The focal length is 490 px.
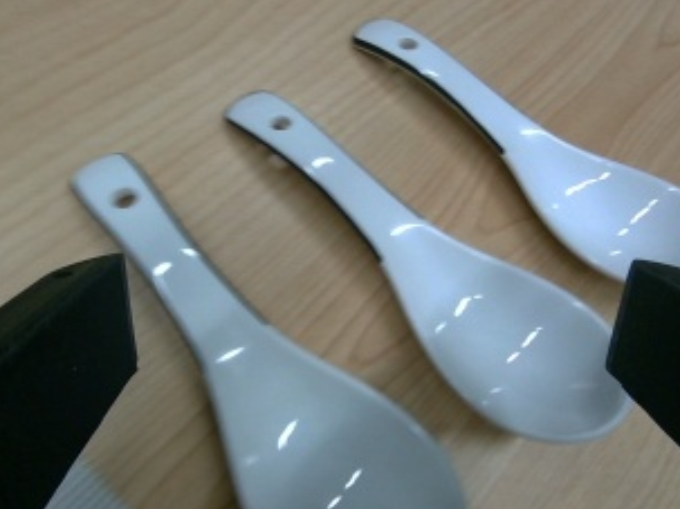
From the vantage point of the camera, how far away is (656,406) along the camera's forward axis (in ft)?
0.257

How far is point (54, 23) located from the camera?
0.155 m

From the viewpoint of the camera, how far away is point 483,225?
0.155 m

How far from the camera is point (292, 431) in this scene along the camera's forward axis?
0.111 metres

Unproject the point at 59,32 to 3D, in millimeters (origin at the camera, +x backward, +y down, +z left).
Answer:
(-154, -72, 91)

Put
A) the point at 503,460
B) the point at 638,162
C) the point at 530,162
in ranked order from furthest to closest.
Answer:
1. the point at 638,162
2. the point at 530,162
3. the point at 503,460

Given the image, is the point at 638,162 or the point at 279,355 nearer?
the point at 279,355

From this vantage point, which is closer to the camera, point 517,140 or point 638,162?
point 517,140

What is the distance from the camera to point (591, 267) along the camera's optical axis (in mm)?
155

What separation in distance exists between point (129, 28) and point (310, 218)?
0.091 meters

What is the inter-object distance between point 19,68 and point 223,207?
0.079 meters

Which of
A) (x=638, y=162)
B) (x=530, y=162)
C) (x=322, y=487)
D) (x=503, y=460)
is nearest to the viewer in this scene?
(x=322, y=487)

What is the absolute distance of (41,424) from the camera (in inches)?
2.43

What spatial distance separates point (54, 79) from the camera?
0.147 metres

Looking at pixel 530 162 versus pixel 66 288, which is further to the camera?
pixel 530 162

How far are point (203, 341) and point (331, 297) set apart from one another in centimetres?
3.8

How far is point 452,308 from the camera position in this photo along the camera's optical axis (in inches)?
5.13

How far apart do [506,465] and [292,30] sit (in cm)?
15.4

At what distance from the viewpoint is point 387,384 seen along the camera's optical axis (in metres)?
0.130

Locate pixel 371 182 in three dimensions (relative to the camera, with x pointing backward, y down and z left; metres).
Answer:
(-0.138, -0.020, -0.009)

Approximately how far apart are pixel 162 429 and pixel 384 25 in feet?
0.479

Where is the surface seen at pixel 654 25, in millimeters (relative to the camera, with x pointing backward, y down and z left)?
(-207, -96, -131)

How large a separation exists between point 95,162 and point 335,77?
0.082m
